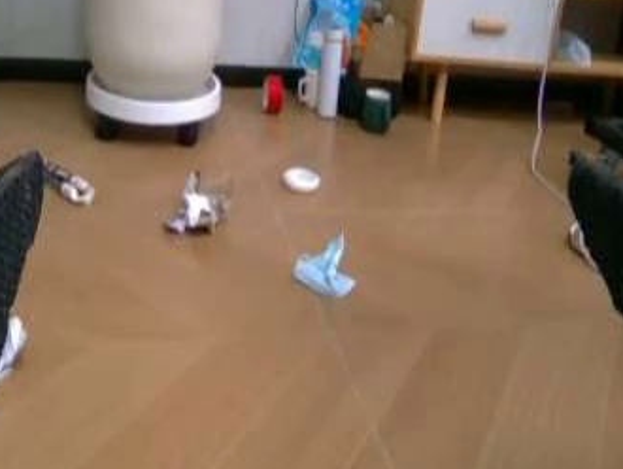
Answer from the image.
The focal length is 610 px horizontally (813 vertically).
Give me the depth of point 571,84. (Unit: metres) 2.50 metres.
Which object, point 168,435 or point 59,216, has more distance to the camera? Point 59,216.
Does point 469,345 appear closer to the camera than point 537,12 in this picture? Yes.
